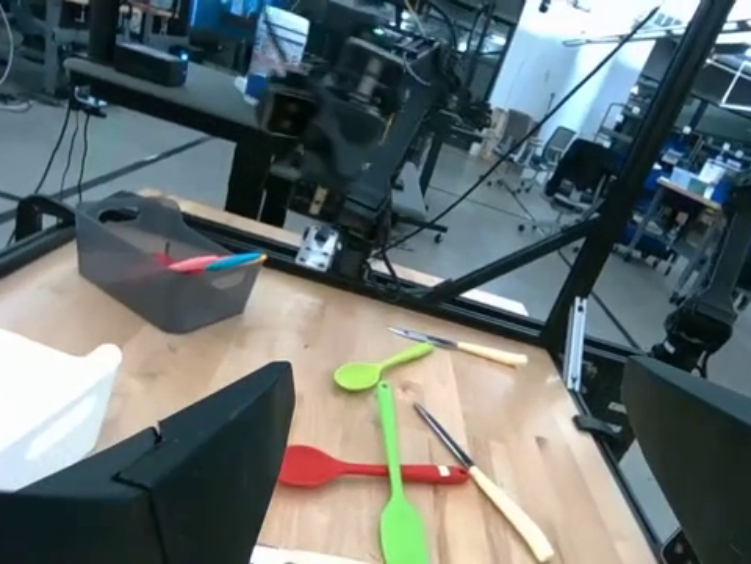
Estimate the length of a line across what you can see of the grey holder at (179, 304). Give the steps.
Actual size ≈ 21.2 cm
Opposite edges: (82, 207), (236, 314)
Size in the image = √((236 − 82)² + (314 − 207)²) = 188 px
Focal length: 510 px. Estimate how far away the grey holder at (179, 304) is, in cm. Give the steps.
Depth = focal length × actual size / size in the image = 510 × 21.2 / 188 = 57.5 cm
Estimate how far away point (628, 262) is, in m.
5.171
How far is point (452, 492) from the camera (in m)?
0.476
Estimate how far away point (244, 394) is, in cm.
8.8
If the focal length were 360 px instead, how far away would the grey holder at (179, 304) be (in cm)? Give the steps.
Depth = focal length × actual size / size in the image = 360 × 21.2 / 188 = 40.6 cm
